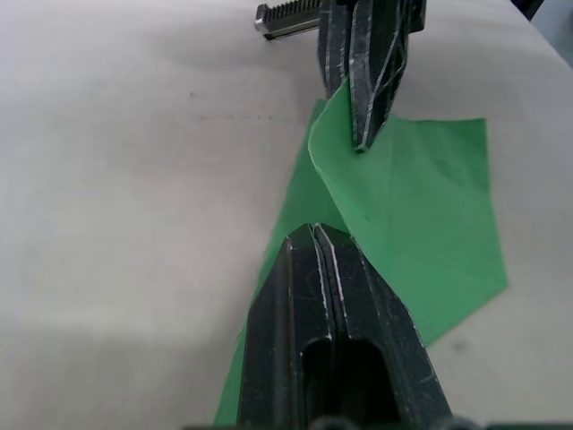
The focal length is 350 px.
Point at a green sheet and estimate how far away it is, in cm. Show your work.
Location: (413, 201)
Endpoints: (291, 178), (498, 246)
Size in the image = √((498 - 291)² + (246 - 178)²) = 218 px
Real size ≈ 7.4 cm
Depth = focal length × real size / size in the image = 350 × 7.4 / 218 = 11.9 cm
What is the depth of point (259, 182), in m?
0.13
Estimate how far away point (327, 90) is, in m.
0.14
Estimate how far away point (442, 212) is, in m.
0.12
